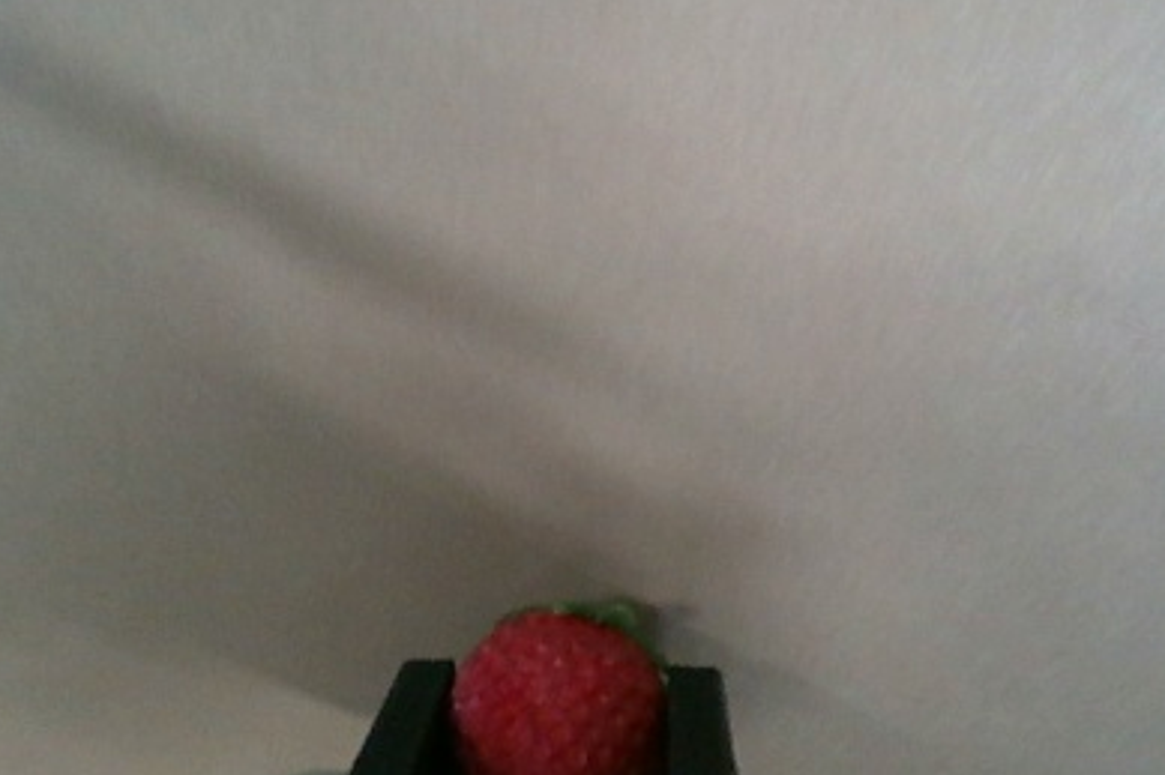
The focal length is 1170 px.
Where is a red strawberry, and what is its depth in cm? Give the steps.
Location: (558, 692)
Endpoints: (456, 754), (662, 738)
Size in pixels = √((662 − 456)² + (754 − 738)²) = 207 px
True size ≈ 2.5 cm
Distance from the camera = focal length × true size ÷ size in pixels = 1170 × 2.5 ÷ 207 = 14.1 cm
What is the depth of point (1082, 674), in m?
0.16
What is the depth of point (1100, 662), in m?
0.16
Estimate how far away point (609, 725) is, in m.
0.14
